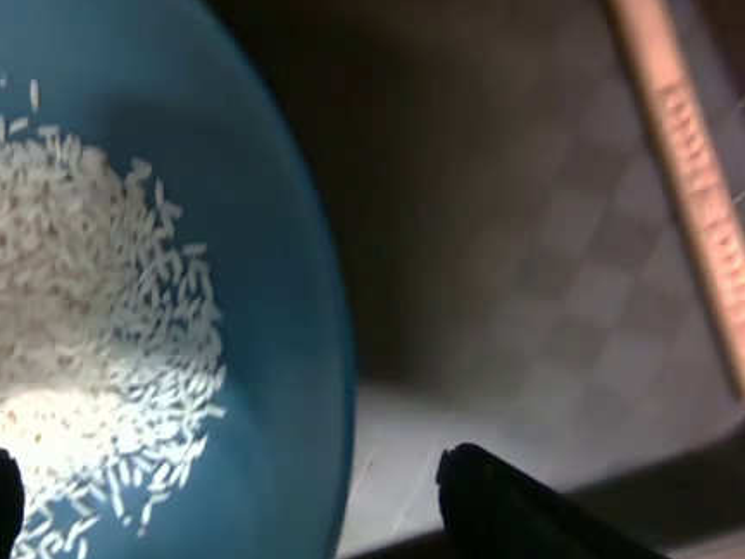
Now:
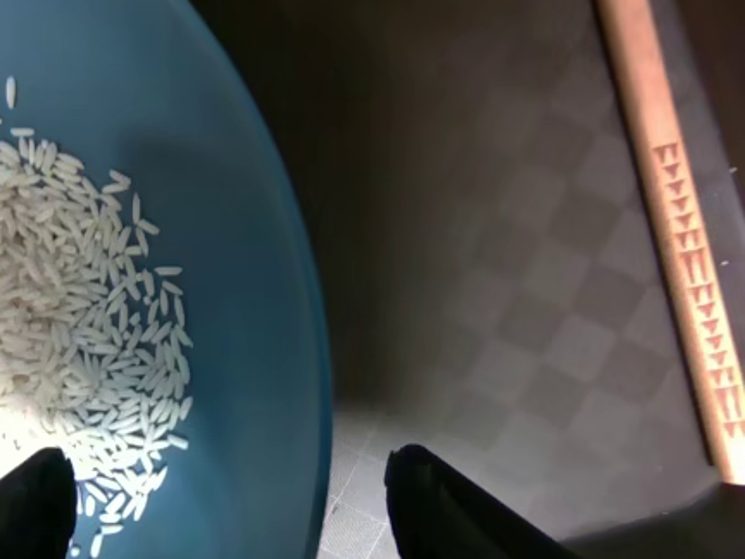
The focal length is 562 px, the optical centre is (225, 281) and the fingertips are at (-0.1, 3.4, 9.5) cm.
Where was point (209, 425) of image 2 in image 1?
[246, 392]
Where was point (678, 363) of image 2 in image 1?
[697, 302]
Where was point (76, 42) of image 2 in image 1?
[91, 40]
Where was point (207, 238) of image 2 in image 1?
[228, 214]
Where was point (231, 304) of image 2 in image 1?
[255, 275]
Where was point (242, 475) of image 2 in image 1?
[279, 438]
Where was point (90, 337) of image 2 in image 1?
[125, 318]
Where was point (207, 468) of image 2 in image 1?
[245, 435]
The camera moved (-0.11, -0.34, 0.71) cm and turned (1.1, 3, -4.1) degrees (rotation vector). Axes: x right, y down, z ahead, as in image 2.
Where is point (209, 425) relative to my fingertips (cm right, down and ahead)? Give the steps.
Same point in image 1: (246, 392)
Lens distortion: small
Without the rotation = (246, 392) rotated by (-1.1, -3, 4.1) degrees = (208, 403)
Disparity in y = 403 - 425 = -22 px
Pixels from centre = 403 - 281 = 122 px
Depth = (focal length * move down - pixels from centre * move ahead) / disparity = (562 * (-0.34) - 122 * 0.71) / (-22) = (-191.08 - 86.62) / (-22) = -277.7 / (-22) = 12.6 cm
Right of the camera = (x - centre x) * depth / focal length = (209 - 225) * 12.6 / 562 = -0.4 cm
Down from the camera = (y - centre y) * depth / focal length = (425 - 281) * 12.6 / 562 = 3.2 cm
Offset = (right, down, depth) - fingertips = (-0.4, 3.2, 12.6) - (-0.1, 3.4, 9.5) = (-0.3, -0.2, 3.1) cm
Between the fingers? no
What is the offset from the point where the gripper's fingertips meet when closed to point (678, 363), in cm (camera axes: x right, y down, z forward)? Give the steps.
Same point in image 1: (697, 302)
Lens distortion: small
Without the rotation = (697, 302) rotated by (-1.1, -3, 4.1) degrees = (647, 343)
Disparity in x = 647 - 678 = -31 px
Pixels from centre = 647 - 225 = 422 px
Depth = (focal length * move right - pixels from centre * move ahead) / disparity = (562 * (-0.11) - 422 * 0.71) / (-31) = (-61.82 - 299.62) / (-31) = -361.44 / (-31) = 11.7 cm
Right of the camera ~ 9.6 cm
Down from the camera ~ 1.7 cm
Offset = (right, down, depth) - fingertips = (9.6, 1.7, 11.7) - (-0.1, 3.4, 9.5) = (9.7, -1.7, 2.2) cm
Between the fingers? no
